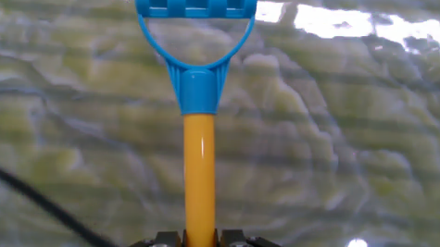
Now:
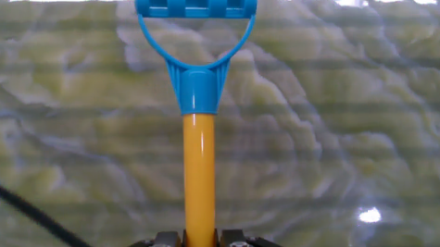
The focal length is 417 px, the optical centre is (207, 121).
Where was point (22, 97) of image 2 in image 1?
[51, 78]
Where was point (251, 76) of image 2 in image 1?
[275, 82]
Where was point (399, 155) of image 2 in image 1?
[414, 177]
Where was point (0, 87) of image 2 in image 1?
[30, 65]
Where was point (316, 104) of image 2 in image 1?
[337, 116]
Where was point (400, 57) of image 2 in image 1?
[422, 80]
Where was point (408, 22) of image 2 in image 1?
[433, 48]
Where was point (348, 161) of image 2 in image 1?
[363, 176]
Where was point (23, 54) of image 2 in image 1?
[55, 36]
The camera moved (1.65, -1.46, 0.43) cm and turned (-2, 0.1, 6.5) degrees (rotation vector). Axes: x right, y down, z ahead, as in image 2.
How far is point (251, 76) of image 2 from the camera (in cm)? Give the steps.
In image 1: (275, 82)
Lens distortion: small
Without the rotation = (275, 82) rotated by (2, -0.1, -6.5) degrees = (269, 60)
Parallax in x = 269 - 251 = 18 px
Pixels from centre = 269 - 207 = 62 px
Depth = (focal length × move right - pixels from centre × move ahead) / parallax = (417 × 1.65 - 62 × 0.43) / 18 = (688.05 - 26.66) / 18 = 661.39 / 18 = 36.7 cm
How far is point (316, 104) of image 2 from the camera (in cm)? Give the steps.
In image 1: (337, 116)
Lens distortion: small
Without the rotation = (337, 116) rotated by (2, -0.1, -6.5) degrees = (334, 87)
Parallax in x = 334 - 316 = 18 px
Pixels from centre = 334 - 207 = 127 px
Depth = (focal length × move right - pixels from centre × move ahead) / parallax = (417 × 1.65 - 127 × 0.43) / 18 = (688.05 - 54.61) / 18 = 633.44 / 18 = 35.2 cm
